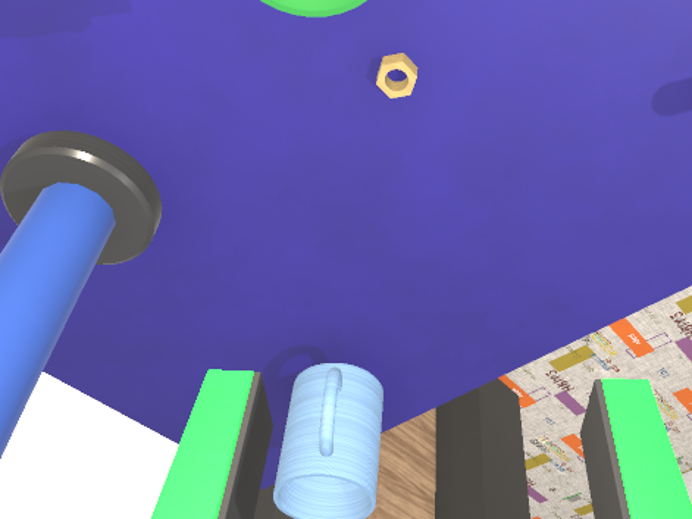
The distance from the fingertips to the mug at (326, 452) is 361 mm.
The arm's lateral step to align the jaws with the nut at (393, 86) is 21 mm left.
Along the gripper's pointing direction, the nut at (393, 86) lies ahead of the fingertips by 266 mm.
